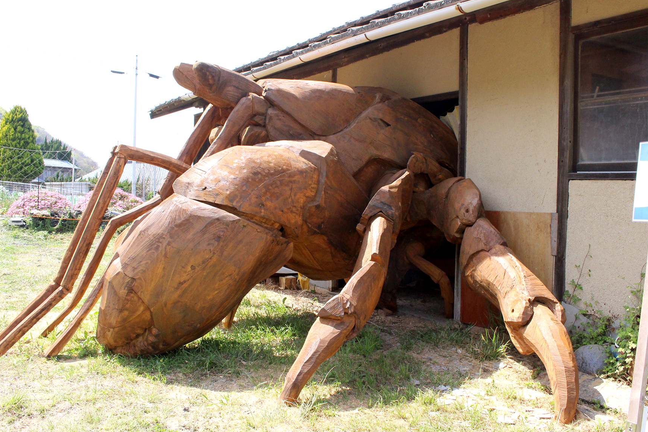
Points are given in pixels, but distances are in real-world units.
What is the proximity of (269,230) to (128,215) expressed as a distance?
1.20 metres

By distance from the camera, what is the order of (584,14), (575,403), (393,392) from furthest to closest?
(584,14) > (393,392) > (575,403)

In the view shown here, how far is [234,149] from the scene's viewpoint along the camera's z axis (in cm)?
350

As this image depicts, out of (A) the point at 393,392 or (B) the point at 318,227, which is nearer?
(A) the point at 393,392

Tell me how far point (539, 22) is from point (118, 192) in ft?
44.6

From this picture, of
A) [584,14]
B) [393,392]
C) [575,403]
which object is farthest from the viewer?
[584,14]

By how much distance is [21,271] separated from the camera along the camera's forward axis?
24.7ft

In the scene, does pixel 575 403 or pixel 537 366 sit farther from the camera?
pixel 537 366

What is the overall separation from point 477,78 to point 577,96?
941 millimetres

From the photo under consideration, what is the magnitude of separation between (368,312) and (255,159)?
127 cm

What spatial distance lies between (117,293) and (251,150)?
1.29m

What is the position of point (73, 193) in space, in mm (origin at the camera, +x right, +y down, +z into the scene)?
(-9635, -883, 19466)

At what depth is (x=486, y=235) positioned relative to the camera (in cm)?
364

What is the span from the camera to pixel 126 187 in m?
22.8

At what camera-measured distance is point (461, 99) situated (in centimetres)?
461

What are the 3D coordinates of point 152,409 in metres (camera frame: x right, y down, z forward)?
(-0.93, 1.05, 2.77)

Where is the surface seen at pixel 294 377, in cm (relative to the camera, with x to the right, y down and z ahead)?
(-16, 91, 284)

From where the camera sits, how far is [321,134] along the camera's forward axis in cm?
427

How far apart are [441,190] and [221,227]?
1879 millimetres

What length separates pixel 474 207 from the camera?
376 centimetres

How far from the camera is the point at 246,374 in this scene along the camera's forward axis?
3.46m

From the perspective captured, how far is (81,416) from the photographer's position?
2.68 metres
